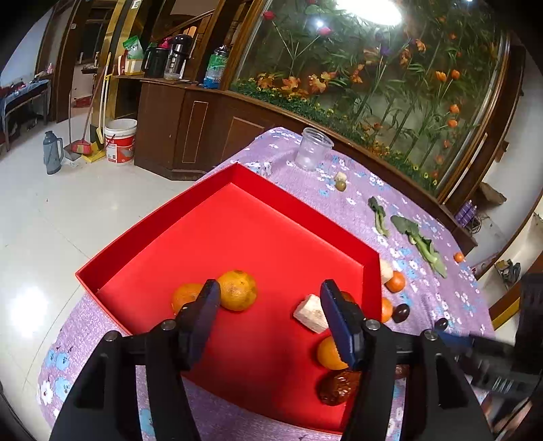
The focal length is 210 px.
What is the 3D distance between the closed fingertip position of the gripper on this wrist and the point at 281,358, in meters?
0.073

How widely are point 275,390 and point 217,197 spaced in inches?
8.61

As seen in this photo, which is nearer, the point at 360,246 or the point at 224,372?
the point at 224,372

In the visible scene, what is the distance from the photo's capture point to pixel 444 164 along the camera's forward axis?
3.768ft

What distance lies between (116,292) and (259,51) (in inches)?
59.71

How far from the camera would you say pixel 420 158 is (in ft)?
3.942

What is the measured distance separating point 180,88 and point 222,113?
1.135 feet

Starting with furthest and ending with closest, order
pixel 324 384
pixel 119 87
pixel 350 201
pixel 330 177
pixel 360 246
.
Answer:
1. pixel 119 87
2. pixel 330 177
3. pixel 350 201
4. pixel 360 246
5. pixel 324 384

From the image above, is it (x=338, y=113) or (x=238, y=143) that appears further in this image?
(x=238, y=143)

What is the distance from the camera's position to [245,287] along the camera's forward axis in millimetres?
152

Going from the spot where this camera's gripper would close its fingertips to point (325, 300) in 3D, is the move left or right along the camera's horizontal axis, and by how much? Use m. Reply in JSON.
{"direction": "right", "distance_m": 0.030}

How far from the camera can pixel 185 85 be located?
3.398 ft

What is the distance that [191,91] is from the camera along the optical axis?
1.051 meters

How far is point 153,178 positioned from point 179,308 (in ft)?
5.259

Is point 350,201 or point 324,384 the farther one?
point 350,201

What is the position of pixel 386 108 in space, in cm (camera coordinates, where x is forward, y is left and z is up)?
(107.5, -77.6, 81.0)

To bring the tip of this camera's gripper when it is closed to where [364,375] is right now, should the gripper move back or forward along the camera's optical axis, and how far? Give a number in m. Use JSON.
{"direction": "back", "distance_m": 0.080}

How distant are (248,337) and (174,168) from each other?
1540 millimetres

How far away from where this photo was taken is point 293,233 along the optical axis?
267 mm

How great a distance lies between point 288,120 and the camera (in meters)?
1.199

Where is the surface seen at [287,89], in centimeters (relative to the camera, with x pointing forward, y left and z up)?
(112.0, -10.9, 89.2)

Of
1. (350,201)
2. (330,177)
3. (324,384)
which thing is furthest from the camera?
(330,177)

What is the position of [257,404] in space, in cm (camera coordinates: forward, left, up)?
(11.2, 1.0, -12.8)

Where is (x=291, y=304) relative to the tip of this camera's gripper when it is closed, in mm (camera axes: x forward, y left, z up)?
(59, -19, -38)

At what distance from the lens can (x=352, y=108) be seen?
113.8cm

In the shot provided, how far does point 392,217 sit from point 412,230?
0.067 m

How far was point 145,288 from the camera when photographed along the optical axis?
140 mm
